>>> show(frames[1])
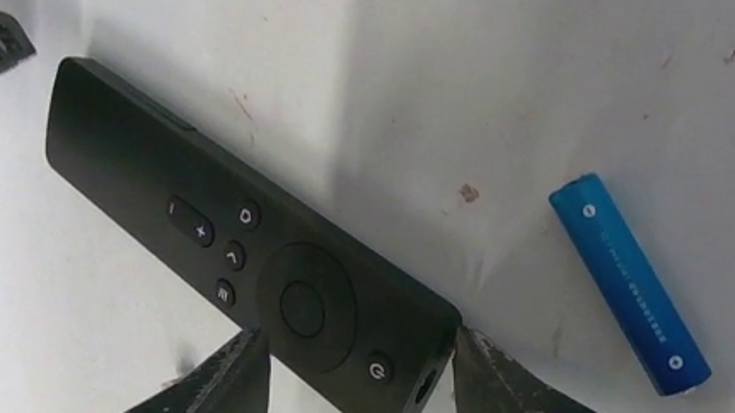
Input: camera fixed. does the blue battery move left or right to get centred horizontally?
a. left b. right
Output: a
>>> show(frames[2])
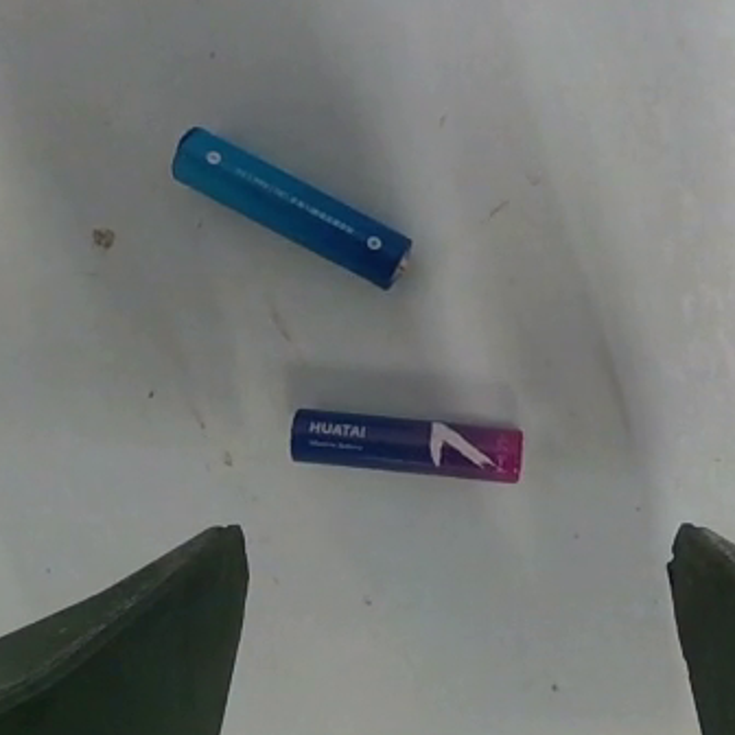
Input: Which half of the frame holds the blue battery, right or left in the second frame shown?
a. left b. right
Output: a
